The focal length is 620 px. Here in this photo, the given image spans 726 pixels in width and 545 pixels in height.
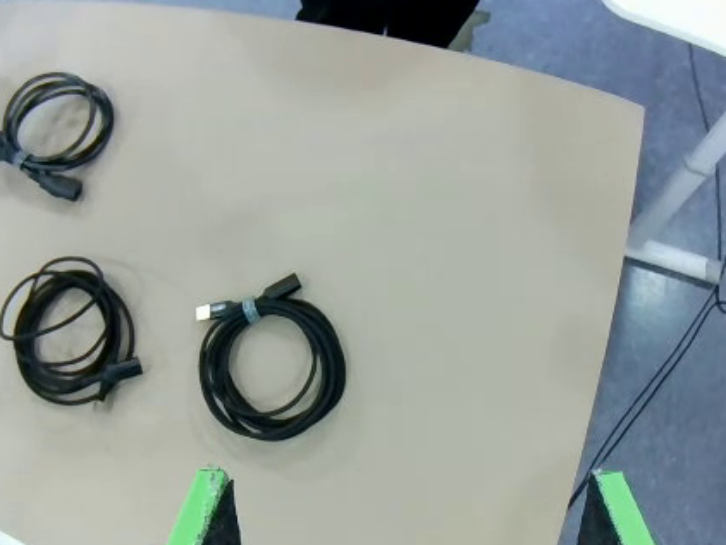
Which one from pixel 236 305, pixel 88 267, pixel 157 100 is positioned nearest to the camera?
pixel 236 305

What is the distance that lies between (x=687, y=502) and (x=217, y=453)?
1.232 m

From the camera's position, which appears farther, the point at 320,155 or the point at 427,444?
the point at 320,155

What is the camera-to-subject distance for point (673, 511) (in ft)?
4.157

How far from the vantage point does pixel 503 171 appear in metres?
0.575

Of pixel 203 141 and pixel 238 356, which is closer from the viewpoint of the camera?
pixel 238 356

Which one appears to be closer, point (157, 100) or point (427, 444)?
point (427, 444)

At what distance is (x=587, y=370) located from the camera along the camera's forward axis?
1.674ft

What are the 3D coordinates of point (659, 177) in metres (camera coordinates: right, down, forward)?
(0.781, -0.263, 1.520)

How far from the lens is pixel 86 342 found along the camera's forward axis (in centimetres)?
55.2

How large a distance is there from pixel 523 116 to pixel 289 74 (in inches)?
9.51

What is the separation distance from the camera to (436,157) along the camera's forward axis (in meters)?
0.585

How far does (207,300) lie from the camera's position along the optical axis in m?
0.556

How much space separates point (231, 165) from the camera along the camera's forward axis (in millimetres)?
598

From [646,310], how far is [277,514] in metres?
1.204

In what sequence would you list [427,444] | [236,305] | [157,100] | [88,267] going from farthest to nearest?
[157,100], [88,267], [236,305], [427,444]

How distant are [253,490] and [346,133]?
342 mm

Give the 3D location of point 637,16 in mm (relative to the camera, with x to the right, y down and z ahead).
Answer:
(320, -311, 651)

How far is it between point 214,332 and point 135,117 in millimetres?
266

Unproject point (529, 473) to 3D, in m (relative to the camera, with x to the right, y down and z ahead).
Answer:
(0.138, 0.166, 0.488)

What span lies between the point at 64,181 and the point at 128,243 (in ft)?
0.332

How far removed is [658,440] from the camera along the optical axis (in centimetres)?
132.2

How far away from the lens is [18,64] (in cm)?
67.8
